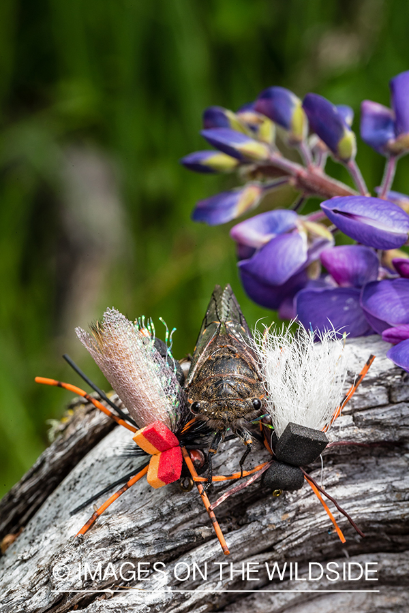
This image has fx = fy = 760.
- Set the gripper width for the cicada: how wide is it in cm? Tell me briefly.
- Around 1.2 centimeters, I'd say.
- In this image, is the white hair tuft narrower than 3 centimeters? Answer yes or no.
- Yes
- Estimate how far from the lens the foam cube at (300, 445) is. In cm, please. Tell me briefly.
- It's about 12.7 centimeters away.
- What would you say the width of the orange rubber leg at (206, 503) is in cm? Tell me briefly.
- Around 0.1 centimeters across.
